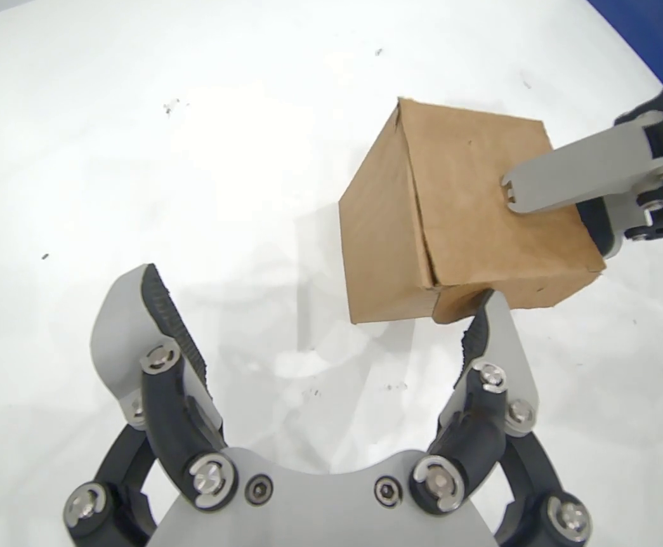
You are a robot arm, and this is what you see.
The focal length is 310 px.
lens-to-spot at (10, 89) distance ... 16 cm
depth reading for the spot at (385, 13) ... 27 cm
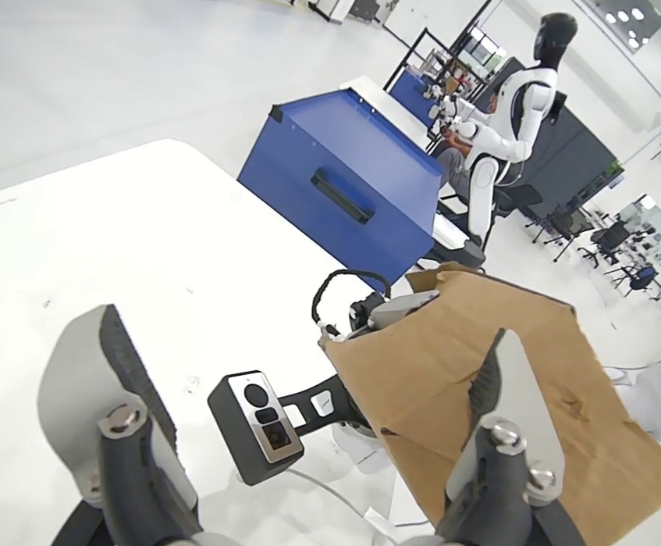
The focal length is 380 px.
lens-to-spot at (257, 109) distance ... 291 cm
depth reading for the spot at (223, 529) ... 31 cm
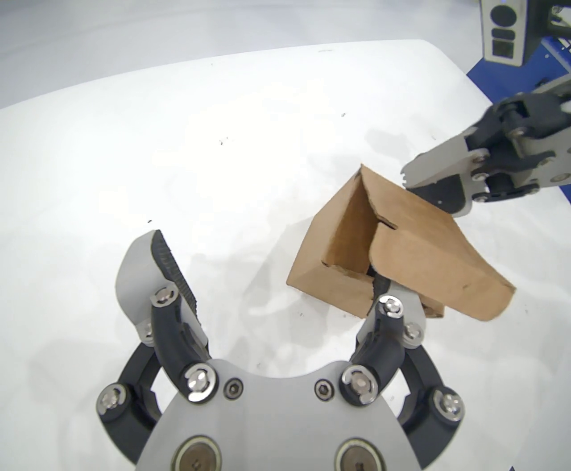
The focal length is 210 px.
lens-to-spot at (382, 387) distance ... 6 cm
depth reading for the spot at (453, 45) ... 226 cm
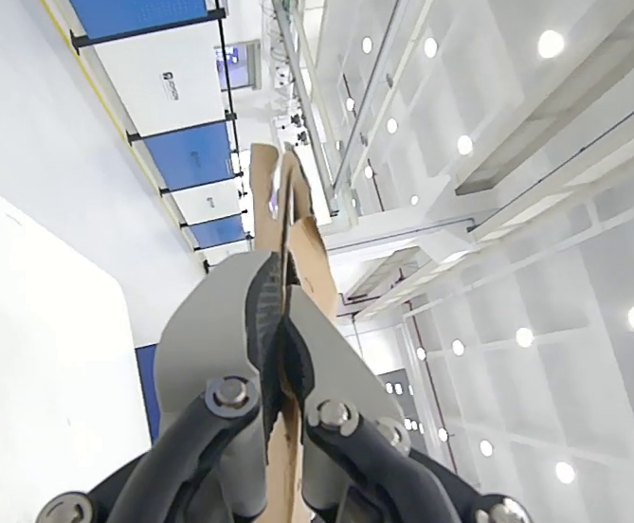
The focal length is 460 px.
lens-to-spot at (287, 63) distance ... 624 cm
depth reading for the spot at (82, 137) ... 301 cm
